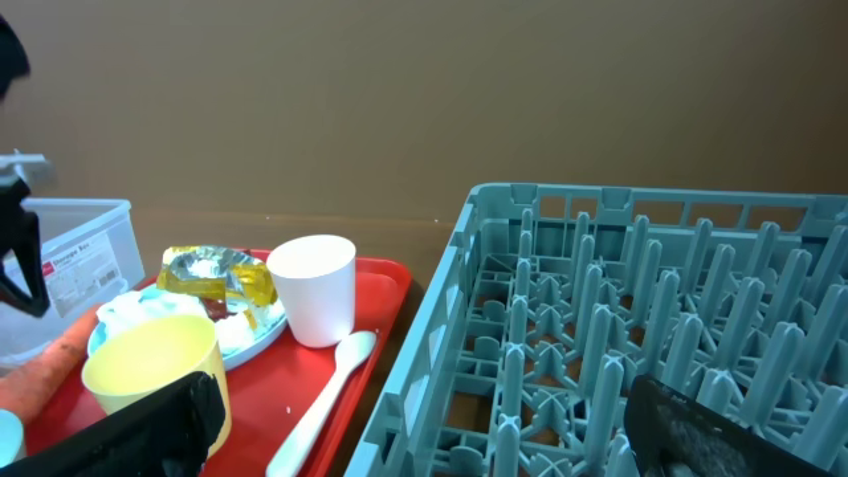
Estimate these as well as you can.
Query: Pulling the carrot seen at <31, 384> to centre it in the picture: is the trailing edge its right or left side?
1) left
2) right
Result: 1
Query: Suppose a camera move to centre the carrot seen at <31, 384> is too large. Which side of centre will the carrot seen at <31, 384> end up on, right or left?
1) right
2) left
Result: 1
